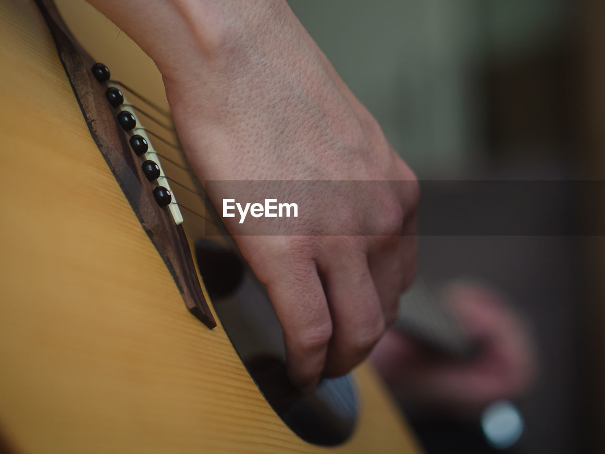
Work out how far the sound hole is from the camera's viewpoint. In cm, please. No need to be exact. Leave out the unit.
23
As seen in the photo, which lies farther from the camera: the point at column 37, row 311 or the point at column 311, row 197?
point at column 311, row 197
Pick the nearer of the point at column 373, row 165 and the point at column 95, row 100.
point at column 95, row 100
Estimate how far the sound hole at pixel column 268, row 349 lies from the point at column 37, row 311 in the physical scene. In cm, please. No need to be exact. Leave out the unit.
11
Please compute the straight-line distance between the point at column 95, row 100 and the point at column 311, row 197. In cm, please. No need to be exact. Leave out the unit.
8
